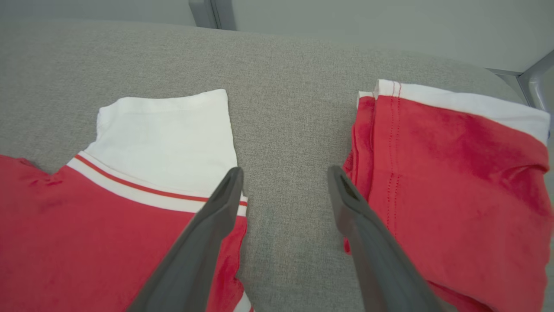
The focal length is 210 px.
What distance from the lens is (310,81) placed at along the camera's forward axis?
227 mm

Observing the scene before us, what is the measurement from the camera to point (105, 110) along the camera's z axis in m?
0.202

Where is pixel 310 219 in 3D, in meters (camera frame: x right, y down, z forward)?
(0.028, 0.052, 0.171)

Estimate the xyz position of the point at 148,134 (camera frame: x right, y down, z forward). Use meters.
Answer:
(-0.118, -0.019, 0.195)

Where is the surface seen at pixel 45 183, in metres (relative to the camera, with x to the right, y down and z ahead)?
(-0.195, 0.025, 0.171)

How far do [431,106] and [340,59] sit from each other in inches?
4.66

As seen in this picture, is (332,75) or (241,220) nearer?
(241,220)

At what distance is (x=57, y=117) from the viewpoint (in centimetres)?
20.6

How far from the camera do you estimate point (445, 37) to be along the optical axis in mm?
511

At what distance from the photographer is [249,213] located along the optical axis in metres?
0.172

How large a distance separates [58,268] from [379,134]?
0.261 m

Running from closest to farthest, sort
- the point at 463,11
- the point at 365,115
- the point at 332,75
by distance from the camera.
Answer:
the point at 365,115
the point at 332,75
the point at 463,11

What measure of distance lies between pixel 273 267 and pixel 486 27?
70.5cm

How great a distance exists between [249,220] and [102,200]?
12.0 centimetres

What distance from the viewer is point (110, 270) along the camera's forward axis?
0.495 ft

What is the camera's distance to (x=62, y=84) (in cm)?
22.5

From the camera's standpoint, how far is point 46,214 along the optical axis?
16.7 centimetres

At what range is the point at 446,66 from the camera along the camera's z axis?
24.7 cm

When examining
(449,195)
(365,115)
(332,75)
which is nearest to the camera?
(449,195)

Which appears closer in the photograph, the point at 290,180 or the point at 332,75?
the point at 290,180

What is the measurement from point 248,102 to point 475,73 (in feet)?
0.890

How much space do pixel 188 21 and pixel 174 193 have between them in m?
0.548
